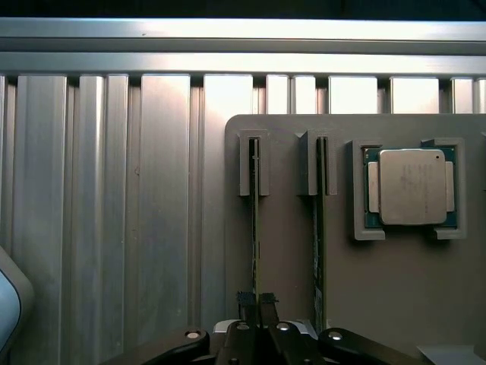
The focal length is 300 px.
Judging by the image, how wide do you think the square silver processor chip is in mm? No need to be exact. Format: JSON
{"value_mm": 38}

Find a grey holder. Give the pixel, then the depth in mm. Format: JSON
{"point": [288, 258], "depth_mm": 177}

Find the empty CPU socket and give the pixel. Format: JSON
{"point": null}

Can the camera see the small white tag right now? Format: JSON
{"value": false}

